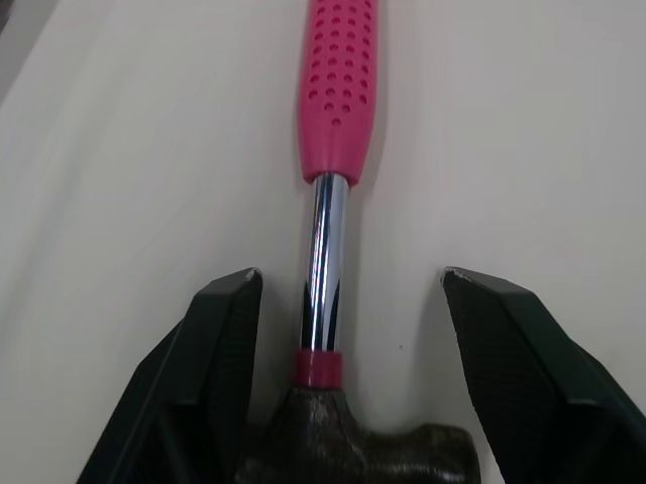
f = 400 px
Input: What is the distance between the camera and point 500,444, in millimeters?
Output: Roughly 74 millimeters
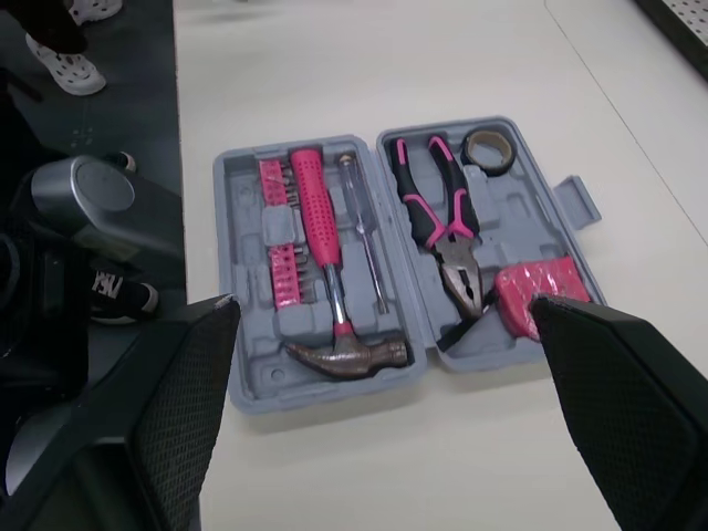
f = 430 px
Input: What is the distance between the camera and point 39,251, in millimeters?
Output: Roughly 315 millimeters
